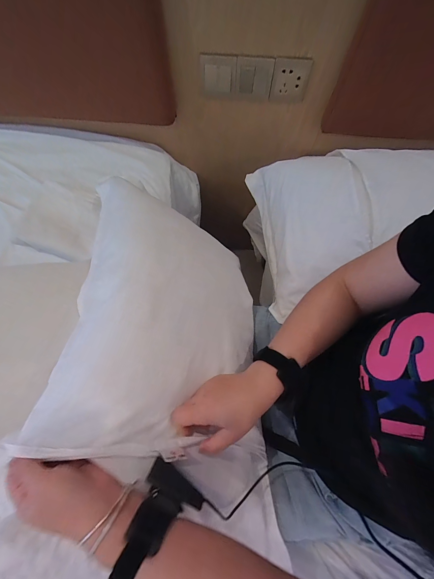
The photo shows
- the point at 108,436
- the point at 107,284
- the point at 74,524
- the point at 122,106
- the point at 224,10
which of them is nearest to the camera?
the point at 74,524

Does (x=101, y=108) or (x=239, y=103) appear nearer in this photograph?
(x=239, y=103)

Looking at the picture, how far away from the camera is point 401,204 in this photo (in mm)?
496

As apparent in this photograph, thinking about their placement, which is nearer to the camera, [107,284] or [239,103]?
[107,284]

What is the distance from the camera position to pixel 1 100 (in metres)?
0.821

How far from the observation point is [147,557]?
24.1 centimetres

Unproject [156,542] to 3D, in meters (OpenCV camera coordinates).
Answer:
(-0.059, 0.244, 0.248)

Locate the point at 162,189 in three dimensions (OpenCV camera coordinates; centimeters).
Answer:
(-16.1, -29.6, 76.5)

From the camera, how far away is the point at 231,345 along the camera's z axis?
17.86 inches

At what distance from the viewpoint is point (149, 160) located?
76.0 cm

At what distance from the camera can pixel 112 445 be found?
12.11 inches

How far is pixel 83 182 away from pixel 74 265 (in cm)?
34.3

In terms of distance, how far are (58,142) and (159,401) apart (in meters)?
0.777

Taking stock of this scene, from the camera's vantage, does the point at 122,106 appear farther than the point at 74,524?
Yes

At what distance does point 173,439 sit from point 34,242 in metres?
0.581

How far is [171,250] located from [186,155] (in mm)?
489

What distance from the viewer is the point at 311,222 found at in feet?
1.748

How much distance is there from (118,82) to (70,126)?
185 mm

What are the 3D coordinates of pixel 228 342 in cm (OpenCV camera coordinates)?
(2.0, 9.3, 45.1)

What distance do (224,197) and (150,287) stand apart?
664 mm

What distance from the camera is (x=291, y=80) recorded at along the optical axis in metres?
0.632

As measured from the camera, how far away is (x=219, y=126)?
753 mm

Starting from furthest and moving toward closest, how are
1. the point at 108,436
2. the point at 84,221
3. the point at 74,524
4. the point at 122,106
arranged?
the point at 122,106 > the point at 84,221 > the point at 108,436 > the point at 74,524
